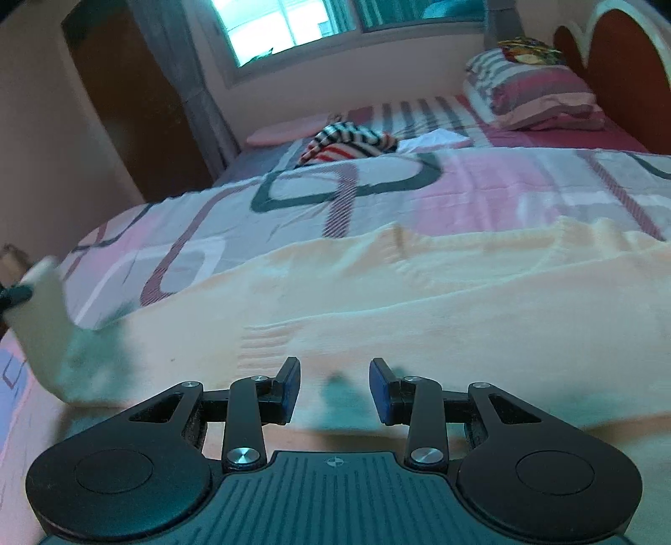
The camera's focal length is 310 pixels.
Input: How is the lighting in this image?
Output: Dim indoors, with a bright window
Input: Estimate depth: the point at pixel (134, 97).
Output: 160.5 cm
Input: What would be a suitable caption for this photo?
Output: Gripper facing a cream garment on a bed
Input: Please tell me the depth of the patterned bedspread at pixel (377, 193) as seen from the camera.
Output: 33.9 cm
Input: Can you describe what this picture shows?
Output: A black gripper is in front of a cream long-sleeved garment laid out on a patterned bed, with pillows, a striped cloth and a window behind it.
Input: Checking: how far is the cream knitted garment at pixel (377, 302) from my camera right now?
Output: 22.8 cm
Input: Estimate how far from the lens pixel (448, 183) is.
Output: 31.5 cm
